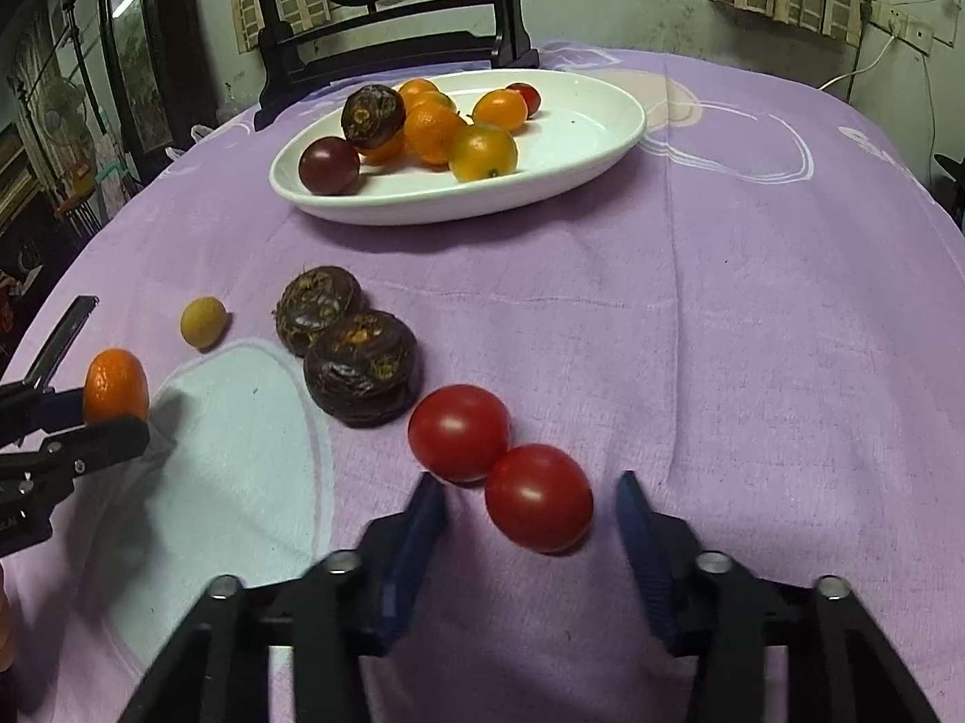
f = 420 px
In the depth comparison of the small yellow round fruit at [205, 318] and the cherry tomato at [536, 490], the closer one is the cherry tomato.
In reality, the cherry tomato at [536, 490] is 30 mm wide.
The real width of the red tomato at [460, 428] is roughly 28 mm.
Relative to the camera, the white oval plate at [590, 122] sits at a depth of 275 mm.
